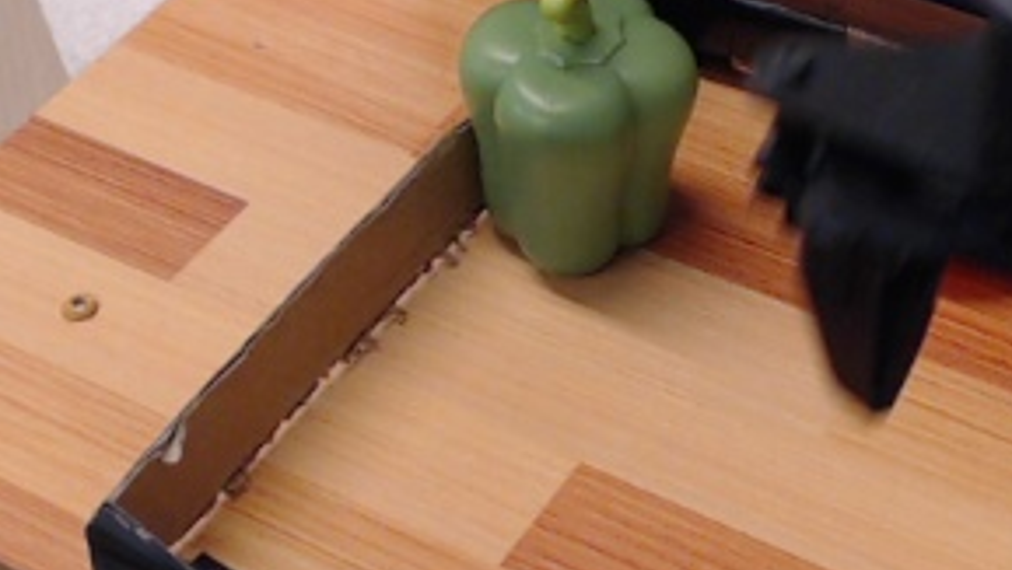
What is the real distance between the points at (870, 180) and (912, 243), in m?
0.015
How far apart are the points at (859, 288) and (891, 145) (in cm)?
2.9
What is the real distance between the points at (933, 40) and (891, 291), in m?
0.041
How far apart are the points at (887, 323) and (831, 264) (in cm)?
1.9
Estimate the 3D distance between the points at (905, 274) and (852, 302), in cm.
1.5
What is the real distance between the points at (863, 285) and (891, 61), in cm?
3.4
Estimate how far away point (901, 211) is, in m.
0.318
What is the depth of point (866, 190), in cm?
31.6
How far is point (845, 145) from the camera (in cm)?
31.7
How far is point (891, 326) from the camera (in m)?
0.338
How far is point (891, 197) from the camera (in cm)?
32.0
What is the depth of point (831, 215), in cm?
31.4
